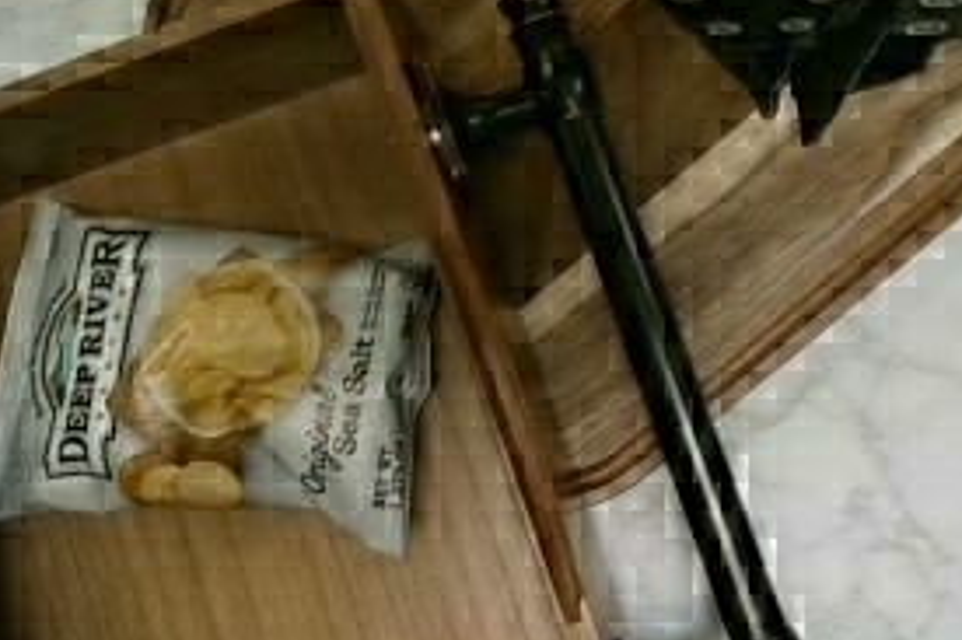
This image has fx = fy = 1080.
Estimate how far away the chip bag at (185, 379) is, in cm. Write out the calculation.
True span ≈ 17.5 cm
Edge pixels: (2, 360), (423, 404)
Apparent span = √((423 − 2)² + (404 − 360)²) = 423 px
Depth = focal length × true span ÷ apparent span = 1080 × 17.5 ÷ 423 = 44.7 cm
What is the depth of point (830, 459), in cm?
46.4
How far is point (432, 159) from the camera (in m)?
0.37
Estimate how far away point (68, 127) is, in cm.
42.5
